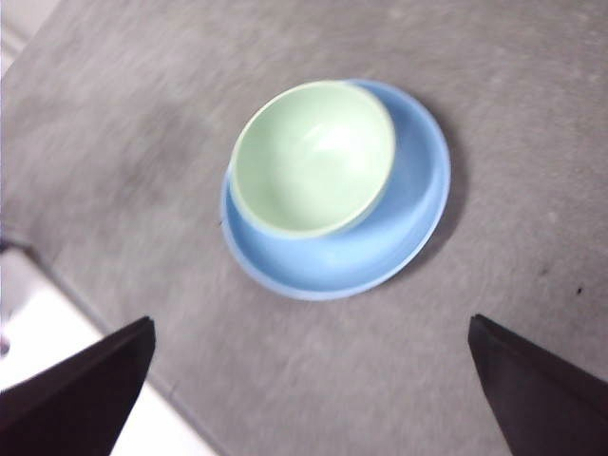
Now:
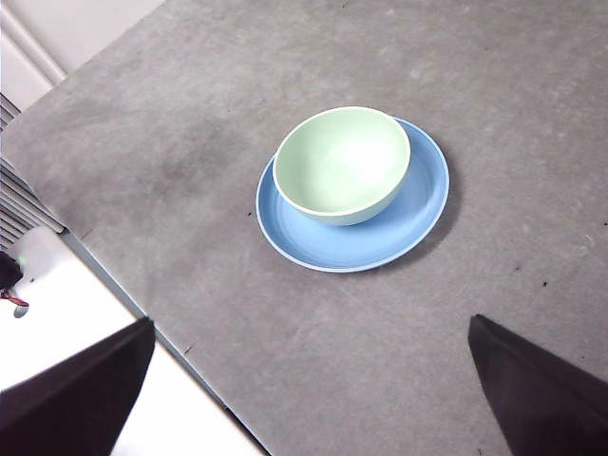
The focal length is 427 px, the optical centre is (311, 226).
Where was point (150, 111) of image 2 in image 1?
[99, 101]
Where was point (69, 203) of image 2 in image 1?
[33, 223]
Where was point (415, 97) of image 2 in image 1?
[402, 45]
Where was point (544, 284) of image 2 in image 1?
[579, 291]
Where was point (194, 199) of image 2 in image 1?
[159, 208]
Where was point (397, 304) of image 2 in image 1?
[399, 326]
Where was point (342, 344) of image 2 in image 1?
[339, 378]
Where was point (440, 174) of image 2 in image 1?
[438, 153]
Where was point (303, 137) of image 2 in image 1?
[266, 126]
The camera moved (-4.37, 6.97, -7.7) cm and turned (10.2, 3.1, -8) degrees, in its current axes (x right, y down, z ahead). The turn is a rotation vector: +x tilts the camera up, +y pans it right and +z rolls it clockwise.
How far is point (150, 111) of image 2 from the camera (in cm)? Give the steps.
In image 1: (99, 101)
Lens distortion: small
Corrected for the turn = (99, 101) rotated by (-10.2, -3.1, 8) degrees = (93, 149)
Parallax in x = 93 − 150 = -57 px
Pixels from centre = 93 − 311 = -218 px
Depth = (focal length × move right − pixels from centre × move ahead) ÷ parallax = (427 × (-4.37) − (-218) × (-7.7)) ÷ (-57) = (-1865.99 − 1678.6) ÷ (-57) = -3544.59 ÷ (-57) = 62.2 cm
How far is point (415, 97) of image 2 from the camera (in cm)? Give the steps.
In image 1: (402, 45)
Lens distortion: small
Corrected for the turn = (402, 45) rotated by (-10.2, -3.1, 8) degrees = (392, 142)
Parallax in y = 142 − 97 = 45 px
Pixels from centre = 142 − 226 = -84 px
Depth = (focal length × move down − pixels from centre × move ahead) ÷ parallax = (427 × 6.97 − (-84) × (-7.7)) ÷ 45 = (2976.19 − 646.8) ÷ 45 = 2329.39 ÷ 45 = 51.8 cm
